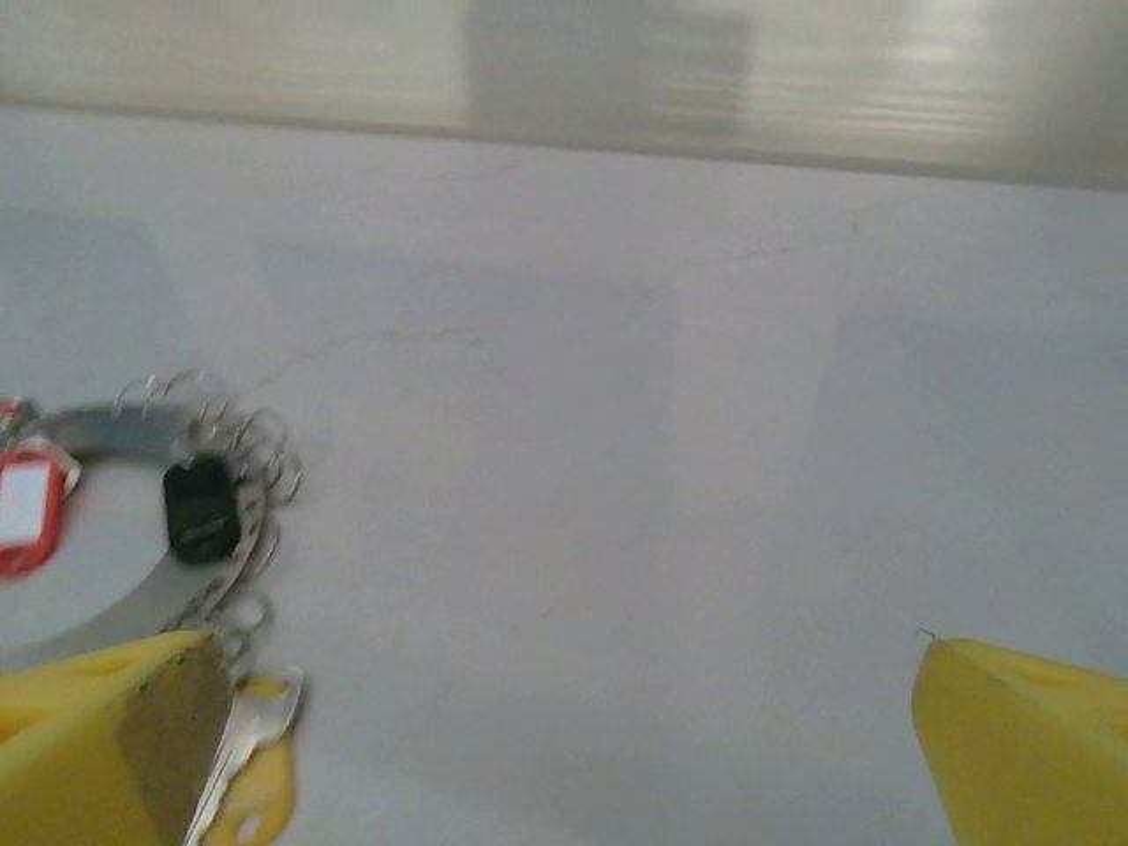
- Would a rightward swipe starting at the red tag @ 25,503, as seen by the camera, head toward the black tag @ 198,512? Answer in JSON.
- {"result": "yes"}
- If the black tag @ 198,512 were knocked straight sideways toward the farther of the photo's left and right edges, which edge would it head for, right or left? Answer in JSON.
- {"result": "right"}
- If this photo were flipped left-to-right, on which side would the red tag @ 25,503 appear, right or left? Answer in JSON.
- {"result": "right"}
